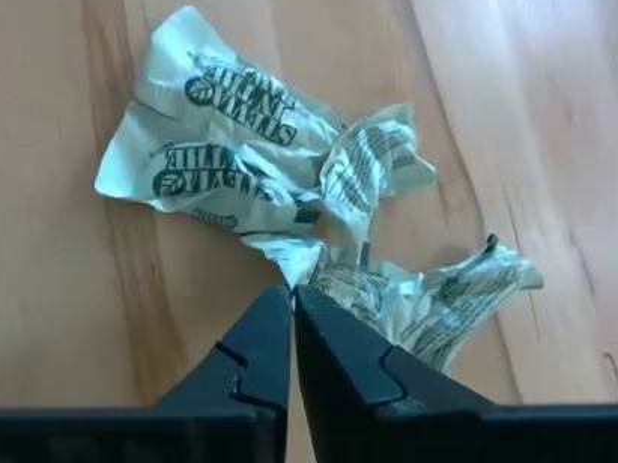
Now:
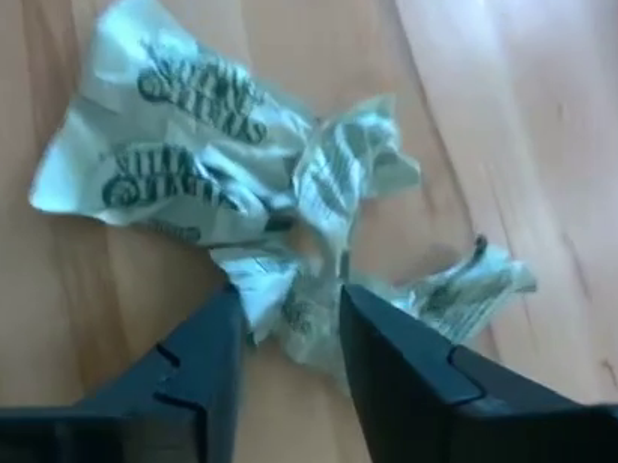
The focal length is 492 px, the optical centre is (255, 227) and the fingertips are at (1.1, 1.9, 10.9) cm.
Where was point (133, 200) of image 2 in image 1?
[179, 191]
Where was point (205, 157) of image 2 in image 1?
[243, 154]
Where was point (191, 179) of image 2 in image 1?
[231, 174]
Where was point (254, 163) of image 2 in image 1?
[285, 161]
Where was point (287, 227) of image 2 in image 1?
[315, 219]
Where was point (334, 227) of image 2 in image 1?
[356, 220]
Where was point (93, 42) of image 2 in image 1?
[147, 53]
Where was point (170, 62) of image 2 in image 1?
[214, 71]
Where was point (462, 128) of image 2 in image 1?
[475, 133]
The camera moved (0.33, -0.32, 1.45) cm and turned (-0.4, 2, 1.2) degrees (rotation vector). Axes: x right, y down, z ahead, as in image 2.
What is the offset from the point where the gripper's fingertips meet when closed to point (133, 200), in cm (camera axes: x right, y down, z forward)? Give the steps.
Same point in image 1: (179, 191)
Lens distortion: small
Without the rotation = (179, 191) rotated by (0.4, -2, -1.2) degrees = (160, 189)
Shift in x = 160 - 133 = 27 px
Pixels from centre = 160 - 255 = -95 px
Depth = (focal length × move right - pixels from centre × move ahead) / shift = (492 × 0.33 - (-95) × 1.45) / 27 = (162.36 - (-137.75)) / 27 = 300.11 / 27 = 11.1 cm
Right of the camera = (x - centre x) × depth / focal length = (133 - 255) × 11.1 / 492 = -2.8 cm
Down from the camera = (y - centre y) × depth / focal length = (200 - 227) × 11.1 / 492 = -0.6 cm
From the fingertips = (right, down, depth) - fingertips = (-2.8, -0.6, 11.1) - (1.1, 1.9, 10.9) = (-3.9, -2.5, 0.2) cm
Would closing now pinch that exact spot? no
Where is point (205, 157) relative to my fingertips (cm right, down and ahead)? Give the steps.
Same point in image 1: (243, 154)
Lens distortion: small
Without the rotation = (243, 154) rotated by (0.4, -2, -1.2) degrees = (224, 151)
Shift in x = 224 - 205 = 19 px
Pixels from centre = 224 - 255 = -31 px
Depth = (focal length × move right - pixels from centre × move ahead) / shift = (492 × 0.33 - (-31) × 1.45) / 19 = (162.36 - (-44.95)) / 19 = 207.31 / 19 = 10.9 cm
Right of the camera = (x - centre x) × depth / focal length = (205 - 255) × 10.9 / 492 = -1.1 cm
Down from the camera = (y - centre y) × depth / focal length = (157 - 227) × 10.9 / 492 = -1.6 cm
From the fingertips = (right, down, depth) - fingertips = (-1.1, -1.6, 10.9) - (1.1, 1.9, 10.9) = (-2.2, -3.5, 0.0) cm
Would closing now pinch that exact spot? no
